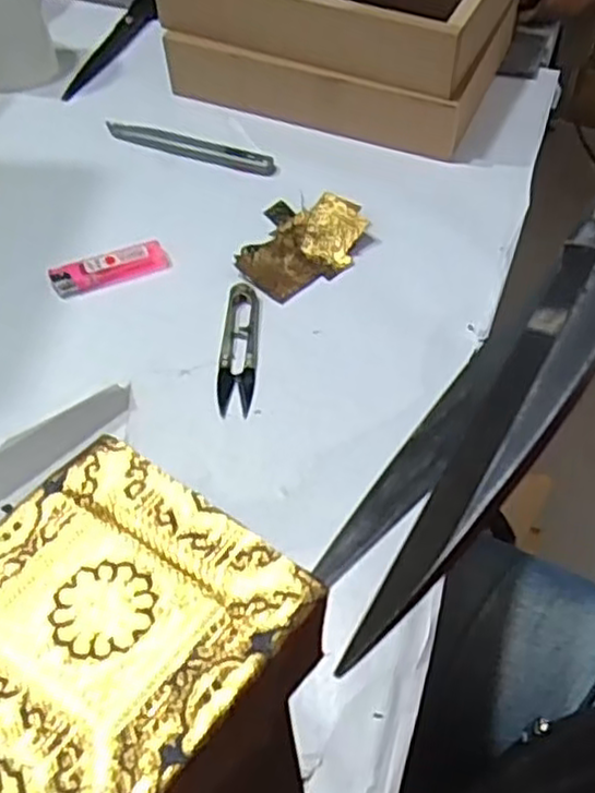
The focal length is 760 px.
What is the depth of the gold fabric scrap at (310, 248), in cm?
53.7
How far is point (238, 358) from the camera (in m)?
0.480
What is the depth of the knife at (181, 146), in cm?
60.4
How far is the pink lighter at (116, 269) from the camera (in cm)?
51.7
